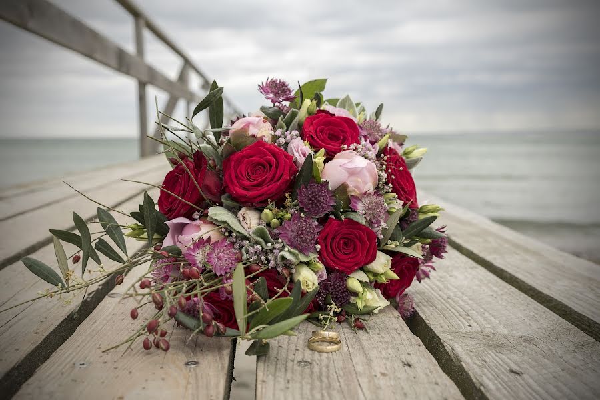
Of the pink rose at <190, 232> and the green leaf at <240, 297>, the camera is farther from the pink rose.
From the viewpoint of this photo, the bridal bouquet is 46.8 centimeters away.
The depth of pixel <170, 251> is 46.5 centimeters.
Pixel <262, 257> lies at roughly 44.8 centimeters from the camera.
